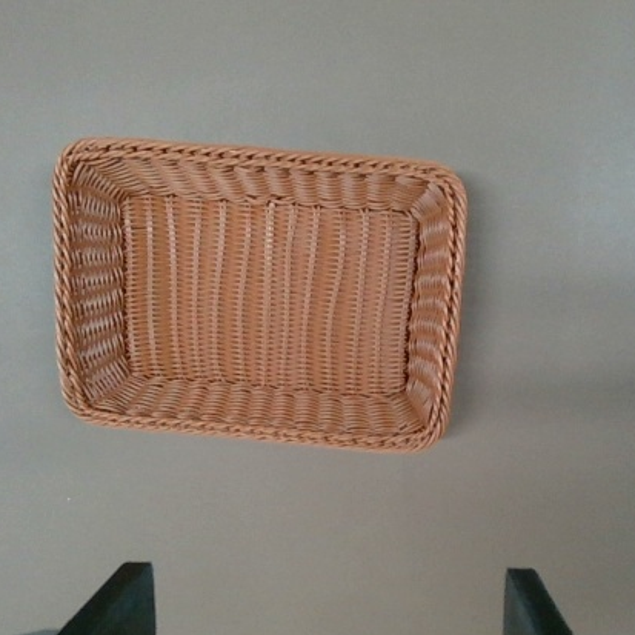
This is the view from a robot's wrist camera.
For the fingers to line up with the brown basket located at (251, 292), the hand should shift 10.0 cm to the left.
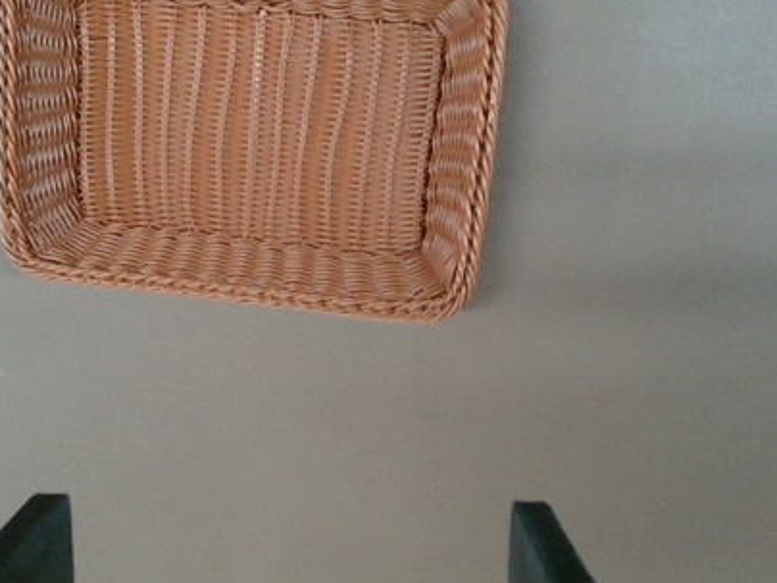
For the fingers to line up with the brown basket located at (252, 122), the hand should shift 5.6 cm to the left.
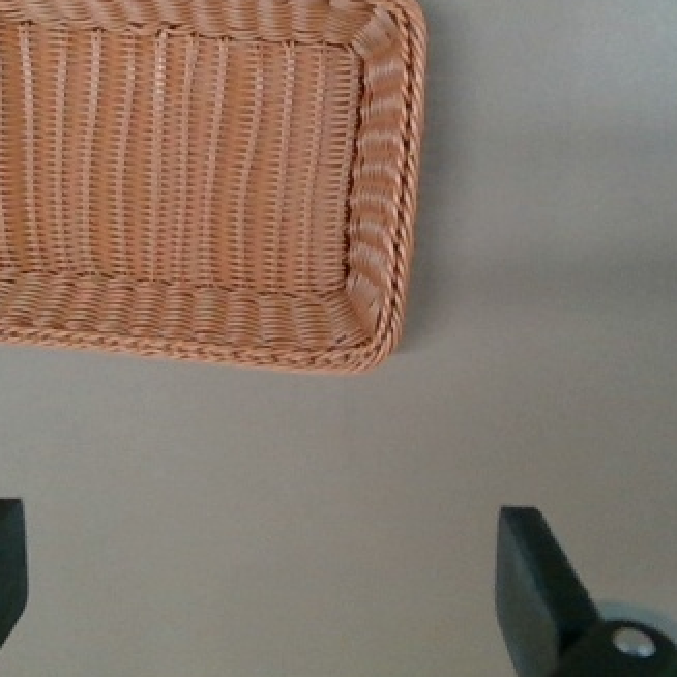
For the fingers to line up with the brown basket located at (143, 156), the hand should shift 10.7 cm to the left.
